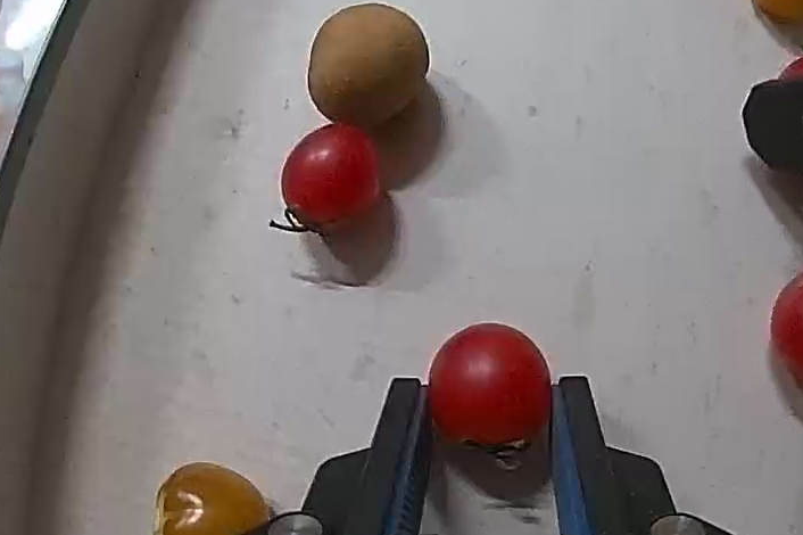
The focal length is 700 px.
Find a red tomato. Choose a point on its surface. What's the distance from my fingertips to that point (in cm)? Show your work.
Where the fingertips would meet: pixel (492, 401), depth ≈ 13.1 cm
Red tomato: pixel (489, 378), depth ≈ 11.3 cm
Ahead = object depth − fingertip depth = 11.3 − 13.1 = -1.8 cm
Right of the fingertips ≈ 0.0 cm
Down from the fingertips ≈ -0.9 cm
Total distance = √(ahead² + right² + down²) = √((-1.8)² + 0.0² + (-0.9)²) = 2.0 cm
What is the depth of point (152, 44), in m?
0.152
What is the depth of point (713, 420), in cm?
13.0
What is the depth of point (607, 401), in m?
0.130
